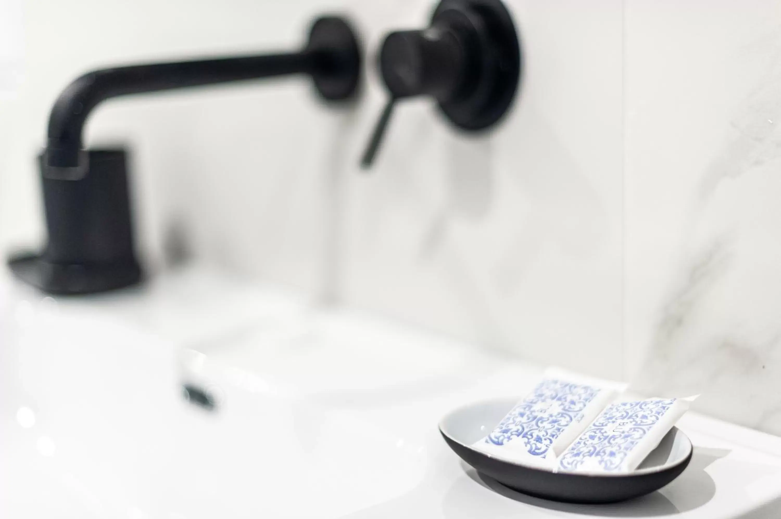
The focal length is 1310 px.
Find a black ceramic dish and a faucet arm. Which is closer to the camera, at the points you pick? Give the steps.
Black ceramic dish: at (561, 483), depth ≈ 63.8 cm
Faucet arm: at (155, 77), depth ≈ 79.9 cm
Depths: 63.8 < 79.9
Answer: black ceramic dish
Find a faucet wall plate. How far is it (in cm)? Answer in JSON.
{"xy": [335, 58], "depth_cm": 90.6}
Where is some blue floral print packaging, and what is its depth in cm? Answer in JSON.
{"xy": [548, 418], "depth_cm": 67.3}
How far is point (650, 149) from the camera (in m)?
0.73
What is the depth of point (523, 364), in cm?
83.4
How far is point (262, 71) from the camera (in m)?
0.85
